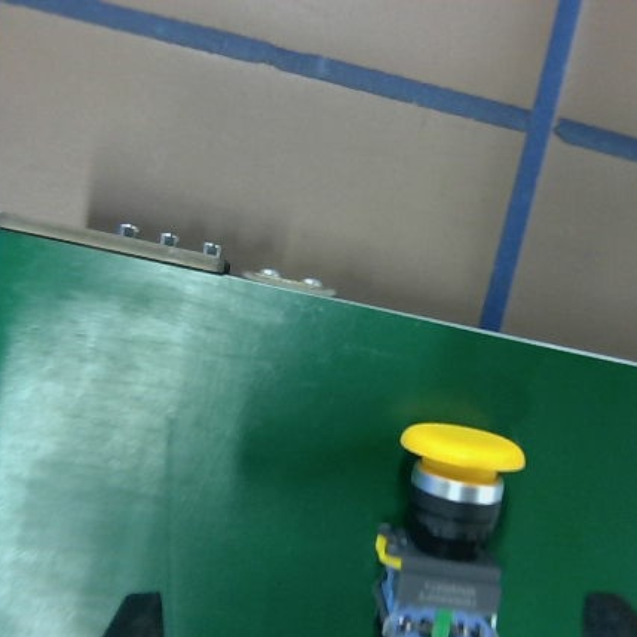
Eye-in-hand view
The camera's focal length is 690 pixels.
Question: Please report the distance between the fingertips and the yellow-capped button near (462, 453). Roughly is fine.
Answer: 0.08 m

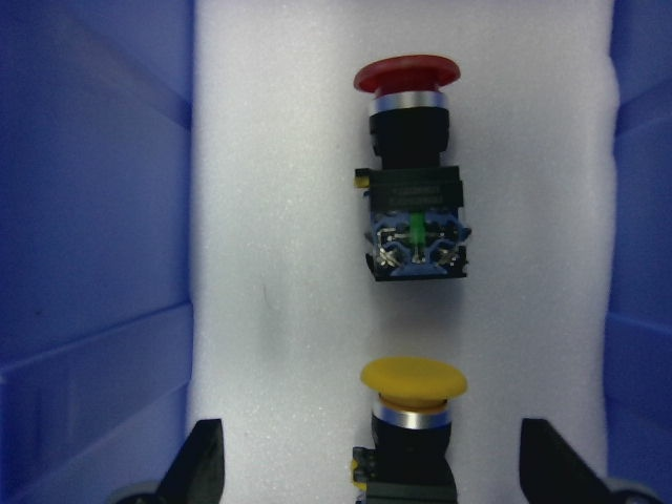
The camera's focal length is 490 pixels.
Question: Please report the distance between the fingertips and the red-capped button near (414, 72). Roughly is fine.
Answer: 0.12 m

